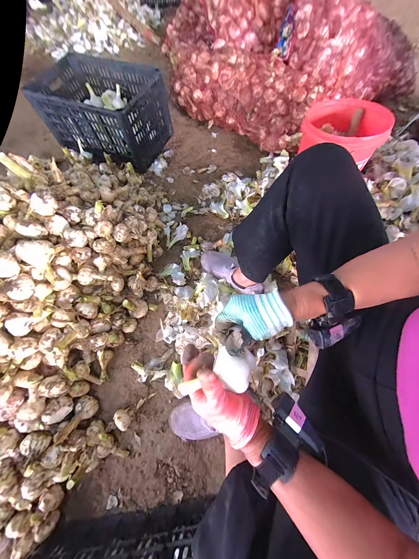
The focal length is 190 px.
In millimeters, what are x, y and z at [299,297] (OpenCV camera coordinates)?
(116, 23, 250)

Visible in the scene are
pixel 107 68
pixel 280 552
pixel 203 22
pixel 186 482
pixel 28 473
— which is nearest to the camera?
pixel 280 552

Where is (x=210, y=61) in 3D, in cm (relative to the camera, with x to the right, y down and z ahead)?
(0.6, -87.5, 77.4)

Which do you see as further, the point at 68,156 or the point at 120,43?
the point at 120,43

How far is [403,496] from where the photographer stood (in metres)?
0.22

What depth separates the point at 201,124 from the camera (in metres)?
0.96

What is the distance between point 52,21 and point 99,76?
1.05 meters

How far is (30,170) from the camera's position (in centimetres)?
53.6

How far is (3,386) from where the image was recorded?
1.372ft

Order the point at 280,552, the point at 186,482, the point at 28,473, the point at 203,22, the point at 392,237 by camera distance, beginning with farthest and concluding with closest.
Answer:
the point at 203,22
the point at 392,237
the point at 186,482
the point at 28,473
the point at 280,552

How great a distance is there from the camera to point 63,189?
566 millimetres

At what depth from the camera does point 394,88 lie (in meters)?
0.95

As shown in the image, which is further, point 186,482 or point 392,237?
point 392,237

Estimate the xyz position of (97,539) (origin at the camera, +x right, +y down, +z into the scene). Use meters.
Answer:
(-0.262, 0.611, 0.452)

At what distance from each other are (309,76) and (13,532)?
66.79 inches

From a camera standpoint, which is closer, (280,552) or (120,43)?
(280,552)

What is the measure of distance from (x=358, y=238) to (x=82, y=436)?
78.8cm

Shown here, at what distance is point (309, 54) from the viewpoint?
77.0cm

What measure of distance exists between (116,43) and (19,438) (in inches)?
77.60

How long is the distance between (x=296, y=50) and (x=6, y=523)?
5.671 ft

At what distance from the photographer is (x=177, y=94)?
0.88 metres

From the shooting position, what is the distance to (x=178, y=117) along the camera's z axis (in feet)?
3.28

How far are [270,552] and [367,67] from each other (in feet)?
5.08
